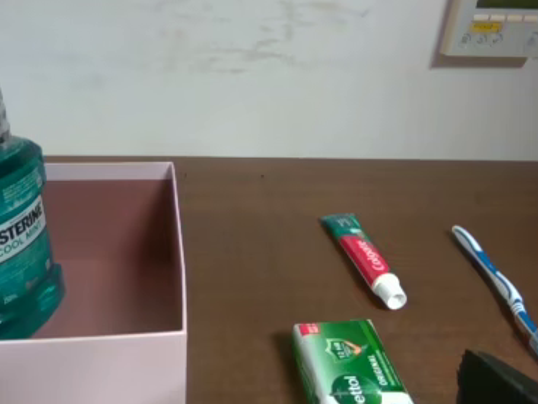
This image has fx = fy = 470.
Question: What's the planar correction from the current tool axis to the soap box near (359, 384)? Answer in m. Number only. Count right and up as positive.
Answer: 0.088, -0.135

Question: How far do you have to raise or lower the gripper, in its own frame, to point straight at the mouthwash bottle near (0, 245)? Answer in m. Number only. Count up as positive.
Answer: -0.067

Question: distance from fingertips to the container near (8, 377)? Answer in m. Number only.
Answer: 0.156

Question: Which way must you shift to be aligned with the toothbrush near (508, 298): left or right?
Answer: right

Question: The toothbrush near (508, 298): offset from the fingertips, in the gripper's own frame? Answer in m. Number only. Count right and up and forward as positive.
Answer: 0.242, -0.152, 0.244

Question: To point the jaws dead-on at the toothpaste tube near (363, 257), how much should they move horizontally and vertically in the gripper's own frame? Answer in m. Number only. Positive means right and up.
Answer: 0.134, -0.136

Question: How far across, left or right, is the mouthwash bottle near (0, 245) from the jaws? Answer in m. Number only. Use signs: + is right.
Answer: -0.125

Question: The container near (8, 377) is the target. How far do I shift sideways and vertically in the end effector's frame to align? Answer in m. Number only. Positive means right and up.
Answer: -0.091, -0.088

